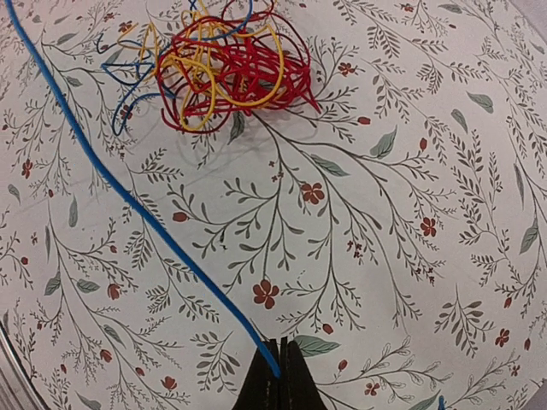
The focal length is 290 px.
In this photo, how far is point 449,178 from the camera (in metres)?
0.197

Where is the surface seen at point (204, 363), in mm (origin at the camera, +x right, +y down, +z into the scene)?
(-50, 114, 182)

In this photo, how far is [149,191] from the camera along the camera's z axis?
201 mm

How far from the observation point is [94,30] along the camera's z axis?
22.9 centimetres

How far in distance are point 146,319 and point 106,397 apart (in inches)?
3.58

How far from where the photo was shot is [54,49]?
0.229m

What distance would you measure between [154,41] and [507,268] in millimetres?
366

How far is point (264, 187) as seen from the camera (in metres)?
0.200

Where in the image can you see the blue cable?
(129, 196)

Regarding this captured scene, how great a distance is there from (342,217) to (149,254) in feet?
0.457

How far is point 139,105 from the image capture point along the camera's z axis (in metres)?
0.212

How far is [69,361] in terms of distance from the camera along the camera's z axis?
182mm

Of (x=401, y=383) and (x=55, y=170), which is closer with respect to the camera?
(x=401, y=383)

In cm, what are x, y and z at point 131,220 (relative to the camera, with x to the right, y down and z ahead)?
(-10.7, 1.3, 19.8)

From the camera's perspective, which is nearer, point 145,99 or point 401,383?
point 401,383

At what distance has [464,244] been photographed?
0.190 metres

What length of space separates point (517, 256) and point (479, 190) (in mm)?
71

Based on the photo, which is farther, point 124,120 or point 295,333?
point 124,120
